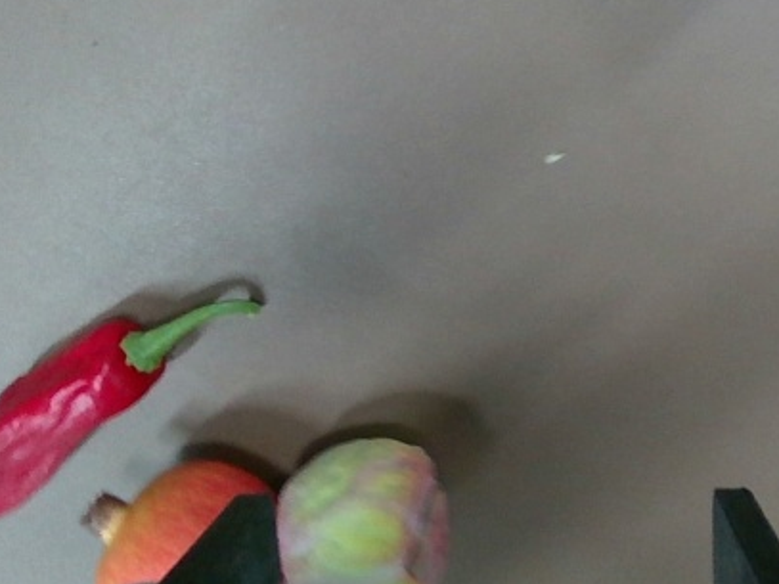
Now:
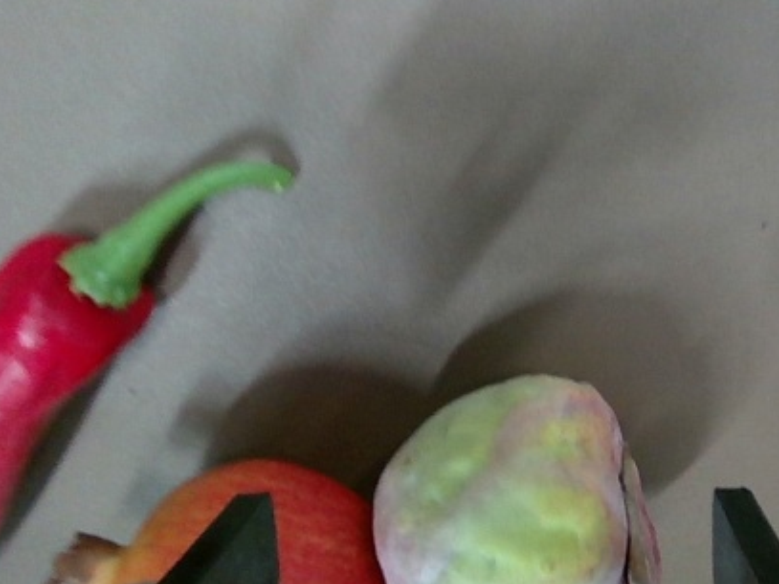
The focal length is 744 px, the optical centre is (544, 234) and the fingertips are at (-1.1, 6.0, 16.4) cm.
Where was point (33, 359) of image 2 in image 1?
[98, 397]
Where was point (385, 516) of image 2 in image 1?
[284, 511]
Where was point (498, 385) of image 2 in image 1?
[364, 441]
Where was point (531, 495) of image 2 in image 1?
[364, 514]
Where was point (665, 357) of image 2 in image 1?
[471, 435]
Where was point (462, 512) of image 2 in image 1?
[326, 517]
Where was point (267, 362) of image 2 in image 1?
[228, 401]
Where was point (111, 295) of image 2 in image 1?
[147, 366]
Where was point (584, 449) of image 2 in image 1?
[400, 491]
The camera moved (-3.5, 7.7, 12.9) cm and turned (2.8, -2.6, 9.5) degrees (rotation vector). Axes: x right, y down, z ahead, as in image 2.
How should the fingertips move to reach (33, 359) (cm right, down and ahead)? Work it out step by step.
Same point in image 1: (98, 397)
Lens distortion: small
Corrected for the turn = (98, 397) rotated by (-2.8, 2.6, -9.5) degrees = (172, 499)
Parallax in y = 499 - 359 = 140 px
Pixels from centre = 499 - 234 = 265 px
Depth = (focal length * move down - pixels from centre * move ahead) / parallax = (744 * 7.7 - 265 * 12.9) / 140 = (5728.8 - 3418.5) / 140 = 2310.3 / 140 = 16.5 cm
Right of the camera ≈ -11.5 cm
Down from the camera ≈ 2.8 cm
From the fingertips = (right, down, depth) - fingertips = (-11.5, 2.8, 16.5) - (-1.1, 6.0, 16.4) = (-10.4, -3.2, 0.1) cm
If I closed now, would that point be between the fingertips? no
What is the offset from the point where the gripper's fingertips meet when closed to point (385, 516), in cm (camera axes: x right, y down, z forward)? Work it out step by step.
Same point in image 1: (284, 511)
Lens distortion: small
Corrected for the turn = (284, 511) rotated by (-2.8, 2.6, -9.5) degrees = (369, 586)
Parallax in y = 586 - 516 = 70 px
Pixels from centre = 586 - 234 = 352 px
Depth = (focal length * move down - pixels from centre * move ahead) / parallax = (744 * 7.7 - 352 * 12.9) / 70 = (5728.8 - 4540.8) / 70 = 1188 / 70 = 17.0 cm
Right of the camera = (x - centre x) * depth / focal length = (385 - 544) * 17.0 / 744 = -3.6 cm
Down from the camera = (y - centre y) * depth / focal length = (516 - 234) * 17.0 / 744 = 6.4 cm
From the fingertips = (right, down, depth) - fingertips = (-3.6, 6.4, 17.0) - (-1.1, 6.0, 16.4) = (-2.5, 0.4, 0.6) cm
If I closed now, would that point be between the fingertips? maybe
